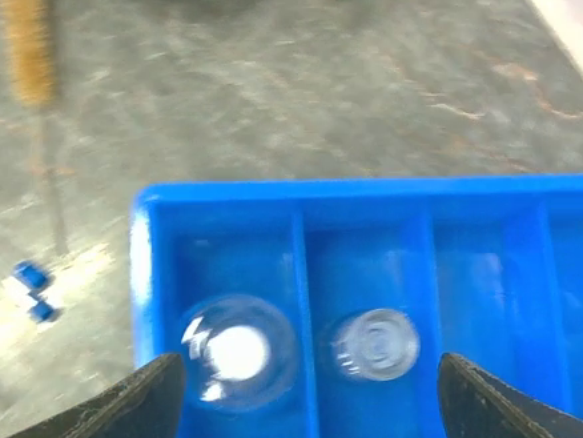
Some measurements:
Operator: If you scanned the image starting at its right edge, which would you reach last, the bottle seen at [377, 342] or the tan bristle brush seen at [28, 39]?
Robot: the tan bristle brush
Operator: On a round trip from its current spot to the tan bristle brush seen at [28, 39] and back, does the gripper's return leg head left in the camera view?
Robot: no
